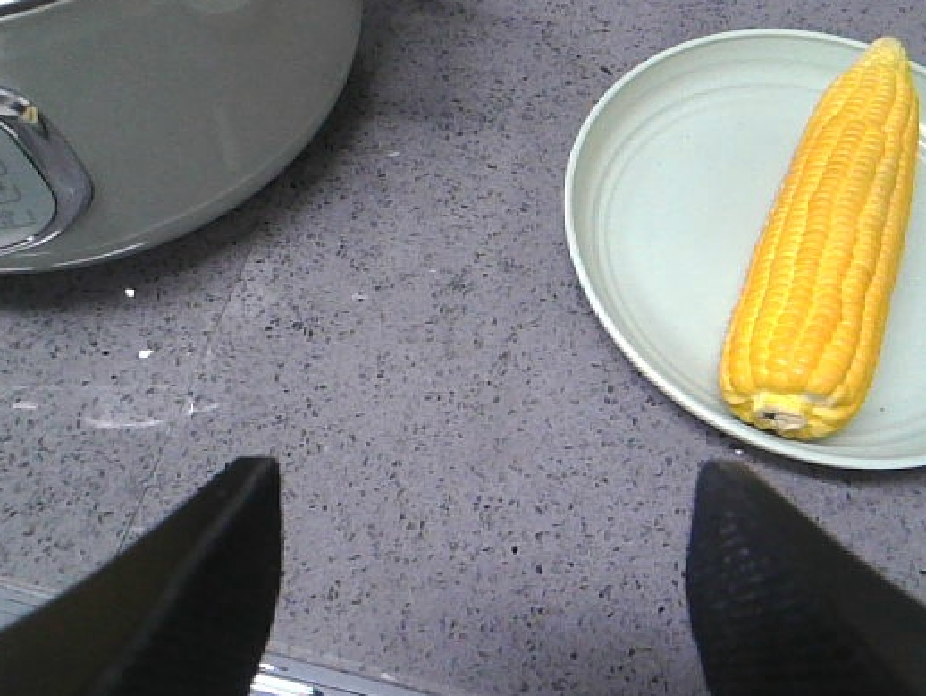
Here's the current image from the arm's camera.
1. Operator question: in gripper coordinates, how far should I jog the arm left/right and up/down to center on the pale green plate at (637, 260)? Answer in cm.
right by 5.9, down by 3.9
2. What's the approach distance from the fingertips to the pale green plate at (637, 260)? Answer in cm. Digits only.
23.0
